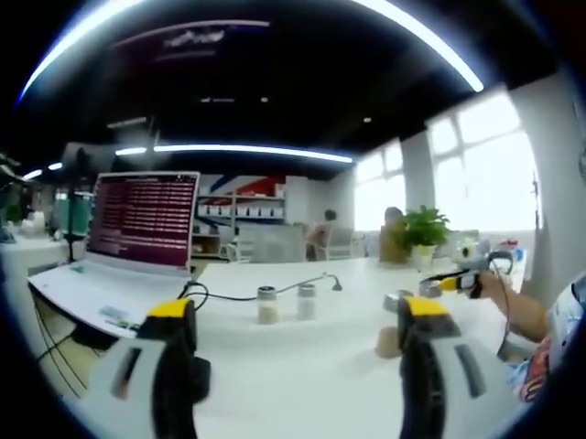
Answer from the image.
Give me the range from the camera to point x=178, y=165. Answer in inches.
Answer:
Depth: 173.5 in.
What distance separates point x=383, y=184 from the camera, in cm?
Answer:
It's about 359.1 cm away.
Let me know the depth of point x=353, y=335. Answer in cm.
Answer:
Around 35.0 cm.
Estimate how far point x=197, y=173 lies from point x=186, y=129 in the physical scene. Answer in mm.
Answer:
3307 mm or so.
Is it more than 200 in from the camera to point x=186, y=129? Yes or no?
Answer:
No
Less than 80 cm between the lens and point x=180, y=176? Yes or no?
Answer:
Yes
